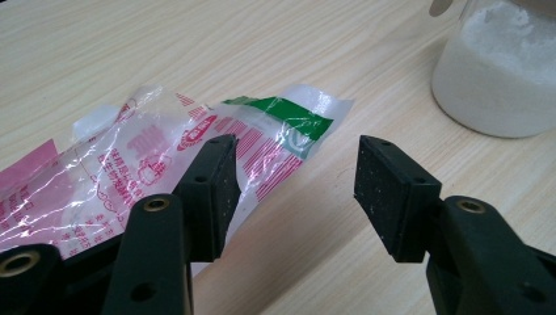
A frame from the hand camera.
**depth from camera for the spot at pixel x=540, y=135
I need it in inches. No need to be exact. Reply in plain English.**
The depth of the spot at pixel x=540, y=135 is 7 inches.

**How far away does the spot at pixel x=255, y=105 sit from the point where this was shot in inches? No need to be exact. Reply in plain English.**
The spot at pixel x=255, y=105 is at a depth of 6 inches.

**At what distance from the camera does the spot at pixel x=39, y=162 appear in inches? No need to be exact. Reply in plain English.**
In this image, the depth of the spot at pixel x=39, y=162 is roughly 6 inches.

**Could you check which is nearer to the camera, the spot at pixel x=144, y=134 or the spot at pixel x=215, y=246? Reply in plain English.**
For the spot at pixel x=144, y=134 versus the spot at pixel x=215, y=246, closer to the camera is the spot at pixel x=215, y=246.

